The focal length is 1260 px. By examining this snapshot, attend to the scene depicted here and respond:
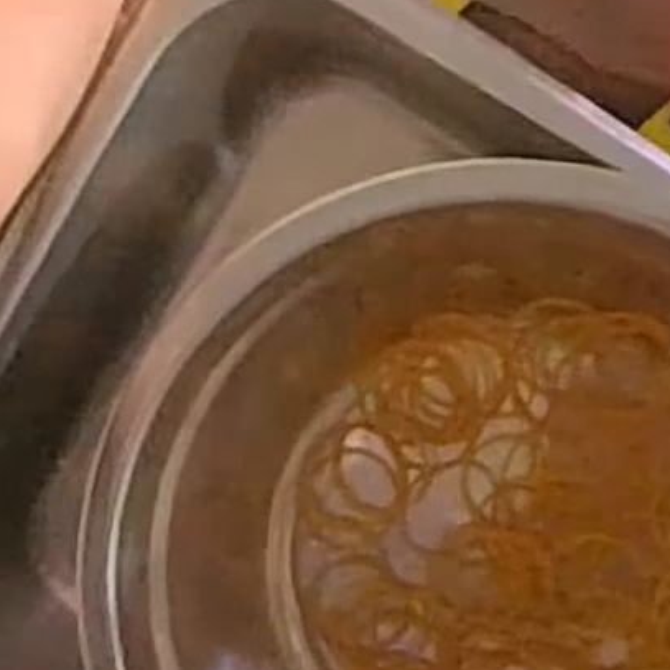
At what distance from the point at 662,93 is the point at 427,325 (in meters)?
0.149

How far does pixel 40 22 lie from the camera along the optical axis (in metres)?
0.349

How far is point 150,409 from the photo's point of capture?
0.389m

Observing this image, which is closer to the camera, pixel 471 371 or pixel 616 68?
pixel 471 371

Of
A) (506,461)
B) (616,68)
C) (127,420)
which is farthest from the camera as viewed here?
(616,68)

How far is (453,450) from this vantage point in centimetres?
43.2

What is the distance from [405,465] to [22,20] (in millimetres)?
186

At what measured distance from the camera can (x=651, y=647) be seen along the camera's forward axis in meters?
0.414

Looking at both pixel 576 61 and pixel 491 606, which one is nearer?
pixel 491 606

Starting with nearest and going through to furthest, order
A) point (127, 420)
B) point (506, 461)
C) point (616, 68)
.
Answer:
point (127, 420)
point (506, 461)
point (616, 68)

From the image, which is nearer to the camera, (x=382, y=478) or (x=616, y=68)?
(x=382, y=478)

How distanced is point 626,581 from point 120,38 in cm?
23.4

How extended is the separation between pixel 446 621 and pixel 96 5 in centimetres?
22.4

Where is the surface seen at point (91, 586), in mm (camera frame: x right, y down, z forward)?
(-73, 77, 391)

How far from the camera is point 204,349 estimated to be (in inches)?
15.42

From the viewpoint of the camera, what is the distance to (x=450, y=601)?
0.433m

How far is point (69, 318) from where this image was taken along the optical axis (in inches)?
18.20

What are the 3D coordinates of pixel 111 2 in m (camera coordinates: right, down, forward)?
(-0.061, -0.092, 0.376)

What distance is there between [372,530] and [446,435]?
0.143ft

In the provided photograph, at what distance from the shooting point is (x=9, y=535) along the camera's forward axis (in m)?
0.460

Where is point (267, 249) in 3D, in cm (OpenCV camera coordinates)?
(-1.9, -2.4, 38.0)

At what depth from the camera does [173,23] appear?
0.386 metres

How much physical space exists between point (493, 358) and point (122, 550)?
13.6cm
